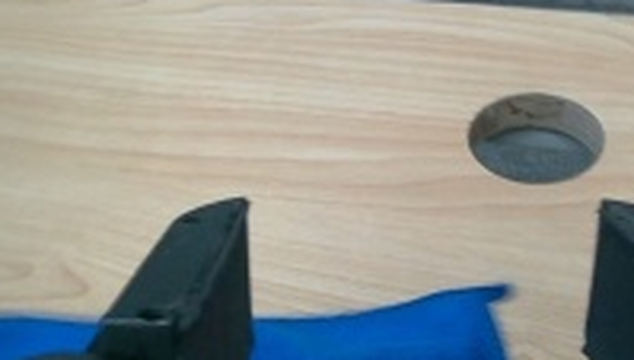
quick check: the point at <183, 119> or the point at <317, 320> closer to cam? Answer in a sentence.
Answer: In this photo, of the point at <183, 119> and the point at <317, 320>, the one closer to the camera is the point at <317, 320>.
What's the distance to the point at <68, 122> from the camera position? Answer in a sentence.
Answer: The point at <68, 122> sits 30.8 cm from the camera.
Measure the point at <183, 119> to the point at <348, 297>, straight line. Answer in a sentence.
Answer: The segment joining the point at <183, 119> and the point at <348, 297> has a length of 11.9 cm.
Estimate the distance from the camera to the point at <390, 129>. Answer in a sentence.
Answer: From the viewpoint of this photo, the point at <390, 129> is 27.2 cm away.
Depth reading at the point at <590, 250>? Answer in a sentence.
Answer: Measured from the camera, the point at <590, 250> is 21.6 cm away.
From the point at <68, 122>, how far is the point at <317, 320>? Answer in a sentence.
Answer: Between the point at <68, 122> and the point at <317, 320>, the distance is 15.8 cm.
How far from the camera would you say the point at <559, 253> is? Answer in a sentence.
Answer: The distance from the camera to the point at <559, 253> comes out to 21.8 cm.
